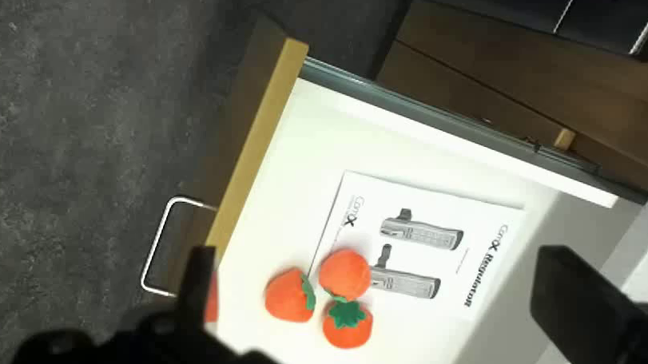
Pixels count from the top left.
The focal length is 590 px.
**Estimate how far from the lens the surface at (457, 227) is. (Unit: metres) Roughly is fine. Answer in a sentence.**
Along the camera's viewing axis, the surface at (457, 227) is 0.66 m out.

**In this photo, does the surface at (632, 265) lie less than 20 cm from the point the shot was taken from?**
no

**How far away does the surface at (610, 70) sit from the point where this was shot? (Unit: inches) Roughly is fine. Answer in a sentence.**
The surface at (610, 70) is at a depth of 26 in.

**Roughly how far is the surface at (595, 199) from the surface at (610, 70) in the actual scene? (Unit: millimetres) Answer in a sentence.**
Going straight from the surface at (595, 199) to the surface at (610, 70) covers 182 mm.

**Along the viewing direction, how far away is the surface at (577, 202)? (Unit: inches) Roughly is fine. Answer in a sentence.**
The z-distance from the camera to the surface at (577, 202) is 26 in.

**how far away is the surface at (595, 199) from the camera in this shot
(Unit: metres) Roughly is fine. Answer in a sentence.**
The camera sees the surface at (595, 199) at a depth of 0.56 m.

